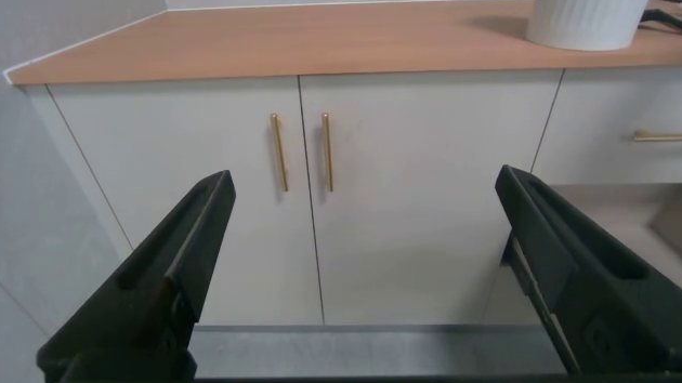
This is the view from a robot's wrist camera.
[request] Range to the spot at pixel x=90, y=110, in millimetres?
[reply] Around 574 millimetres.
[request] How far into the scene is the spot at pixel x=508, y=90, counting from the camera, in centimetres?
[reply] It's about 54.9 centimetres away.
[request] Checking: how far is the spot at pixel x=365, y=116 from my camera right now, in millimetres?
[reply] The camera is 575 millimetres from the spot at pixel x=365, y=116.
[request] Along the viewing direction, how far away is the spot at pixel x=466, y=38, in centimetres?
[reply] Around 62.2 centimetres.
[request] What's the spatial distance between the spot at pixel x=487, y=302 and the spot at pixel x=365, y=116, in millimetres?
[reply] The distance is about 592 millimetres.
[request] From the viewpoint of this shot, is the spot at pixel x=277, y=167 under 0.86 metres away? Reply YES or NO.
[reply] YES
